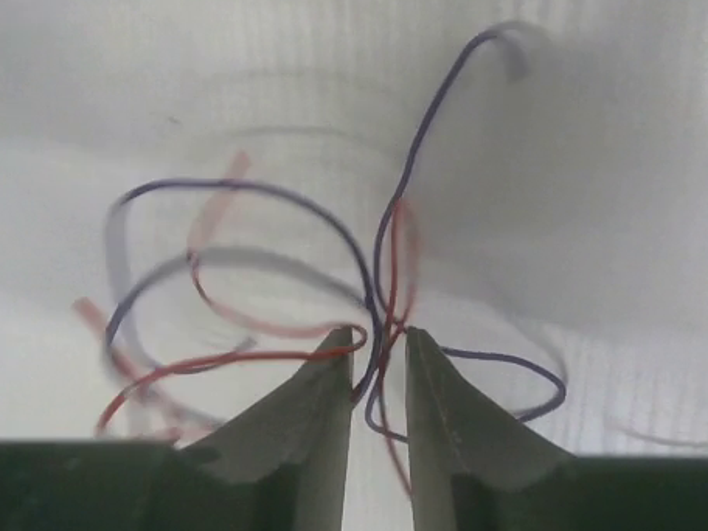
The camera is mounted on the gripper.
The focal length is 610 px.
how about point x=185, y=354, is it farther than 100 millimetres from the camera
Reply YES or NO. YES.
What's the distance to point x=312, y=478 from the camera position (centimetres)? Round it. 7 centimetres.
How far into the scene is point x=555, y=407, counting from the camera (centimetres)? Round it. 17 centimetres.
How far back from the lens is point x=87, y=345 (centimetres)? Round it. 23 centimetres.
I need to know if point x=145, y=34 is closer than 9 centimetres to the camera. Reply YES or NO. NO.
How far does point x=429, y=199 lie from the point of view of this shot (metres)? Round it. 0.15 metres.
